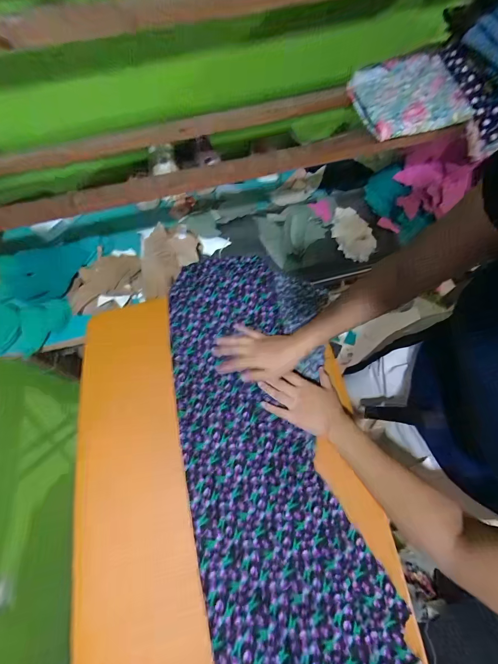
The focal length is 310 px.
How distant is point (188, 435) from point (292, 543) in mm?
228

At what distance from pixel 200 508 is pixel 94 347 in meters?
0.439

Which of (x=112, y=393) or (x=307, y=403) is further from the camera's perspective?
(x=112, y=393)

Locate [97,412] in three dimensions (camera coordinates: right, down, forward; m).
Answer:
(-0.359, 0.190, 0.734)

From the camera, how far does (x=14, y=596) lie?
2.472 feet

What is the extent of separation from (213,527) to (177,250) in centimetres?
57.3

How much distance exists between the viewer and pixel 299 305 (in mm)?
625

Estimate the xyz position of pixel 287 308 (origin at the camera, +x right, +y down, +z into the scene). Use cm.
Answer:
(7.8, -4.6, 62.0)

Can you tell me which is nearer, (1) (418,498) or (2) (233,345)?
(1) (418,498)

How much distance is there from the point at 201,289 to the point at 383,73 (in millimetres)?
568

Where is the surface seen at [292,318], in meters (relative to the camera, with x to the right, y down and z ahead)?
(0.087, -0.027, 0.615)

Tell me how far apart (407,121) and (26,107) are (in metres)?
0.847

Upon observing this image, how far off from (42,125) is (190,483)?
3.071 ft

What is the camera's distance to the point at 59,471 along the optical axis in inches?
40.76

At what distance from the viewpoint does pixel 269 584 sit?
44.3 cm

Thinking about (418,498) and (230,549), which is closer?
(418,498)

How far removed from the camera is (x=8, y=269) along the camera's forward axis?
29.38 inches

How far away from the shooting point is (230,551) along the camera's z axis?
46.0cm

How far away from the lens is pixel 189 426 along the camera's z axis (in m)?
0.536

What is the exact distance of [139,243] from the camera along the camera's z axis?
822 millimetres

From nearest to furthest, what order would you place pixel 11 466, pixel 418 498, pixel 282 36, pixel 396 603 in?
pixel 418 498 → pixel 396 603 → pixel 282 36 → pixel 11 466

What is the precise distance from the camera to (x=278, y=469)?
0.511 m

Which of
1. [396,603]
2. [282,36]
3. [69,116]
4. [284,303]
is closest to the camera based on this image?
[396,603]
